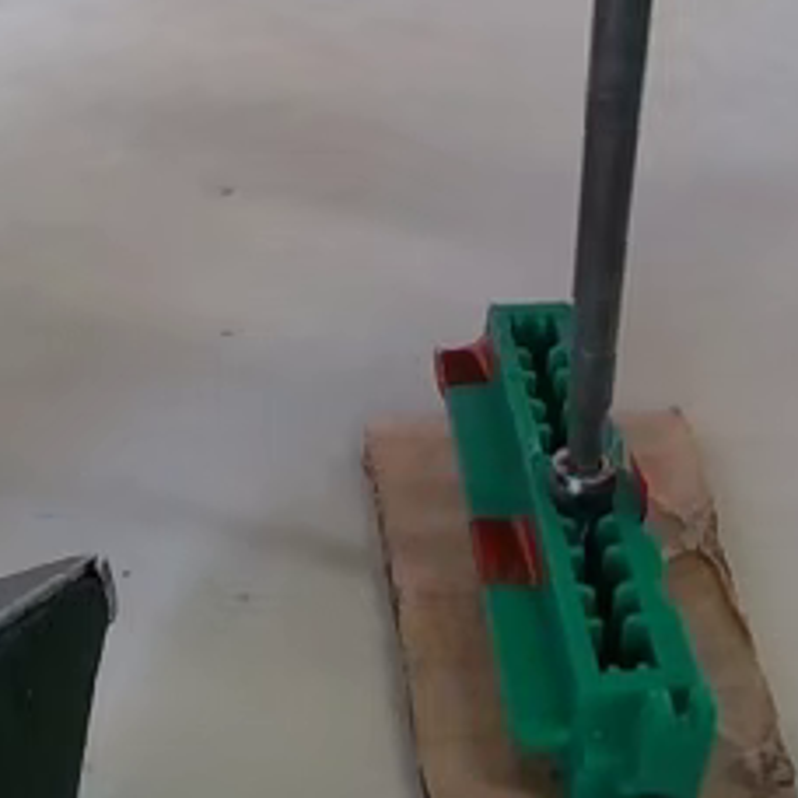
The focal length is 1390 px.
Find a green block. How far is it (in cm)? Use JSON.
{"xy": [607, 698], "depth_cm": 9.3}
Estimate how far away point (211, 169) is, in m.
0.169
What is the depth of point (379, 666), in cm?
11.3
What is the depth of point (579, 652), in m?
0.095
